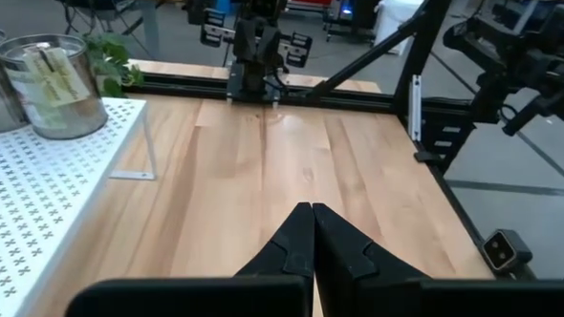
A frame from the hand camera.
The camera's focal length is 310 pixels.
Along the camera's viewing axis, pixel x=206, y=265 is 39.5cm out.
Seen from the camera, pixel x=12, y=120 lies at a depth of 34.5cm.
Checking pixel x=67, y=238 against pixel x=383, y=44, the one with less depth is pixel x=67, y=238.
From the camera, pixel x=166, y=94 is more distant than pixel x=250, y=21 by 22.6cm.
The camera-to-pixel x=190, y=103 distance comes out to 70.3cm.
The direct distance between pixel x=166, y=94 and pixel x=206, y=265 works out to 46.7cm.
